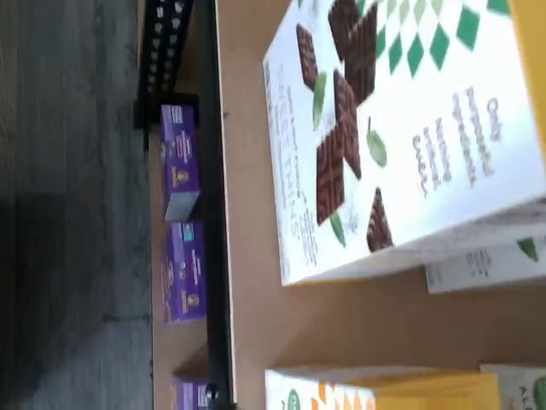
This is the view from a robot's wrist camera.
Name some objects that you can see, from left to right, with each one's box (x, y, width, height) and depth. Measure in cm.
- purple box: [160, 105, 40, 116]; 76.2 cm
- purple box: [161, 221, 45, 102]; 72.7 cm
- white and yellow box: [263, 0, 283, 285]; 16.3 cm
- white and yellow box: [265, 366, 235, 44]; 15.9 cm
- white and yellow box: [426, 236, 120, 58]; 24.4 cm

